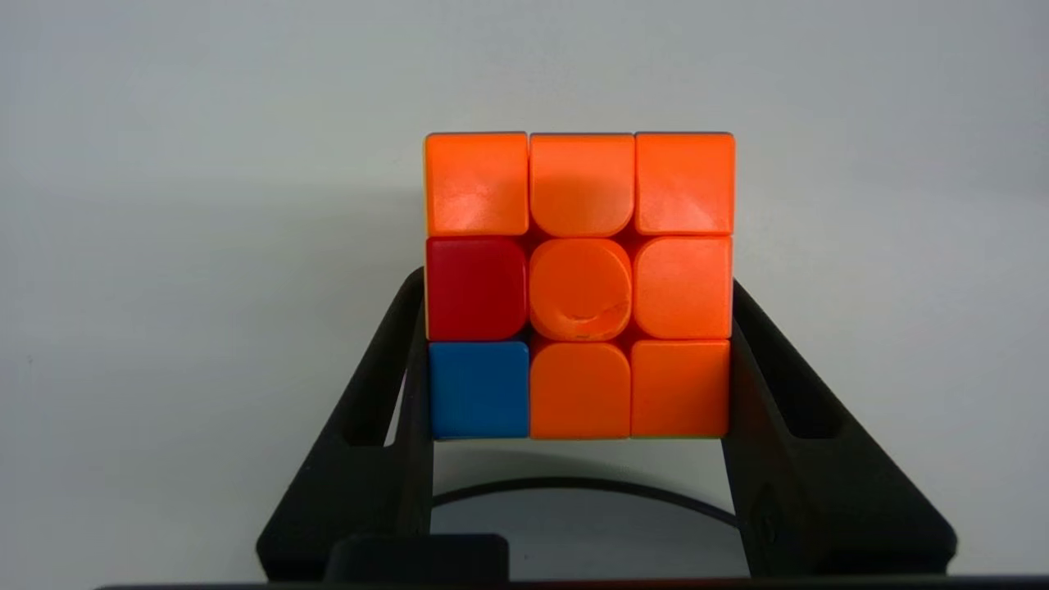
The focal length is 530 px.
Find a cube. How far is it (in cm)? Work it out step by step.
Location: (578, 285)
Opposite edges: (529, 290), (632, 290)
Apparent size = 632 - 529 = 103 px
True size: about 2.0 cm
Distance = focal length * true size / apparent size = 530 * 2.0 / 103 = 10.3 cm
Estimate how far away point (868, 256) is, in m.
0.178
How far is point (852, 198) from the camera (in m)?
0.177
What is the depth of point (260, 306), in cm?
17.6
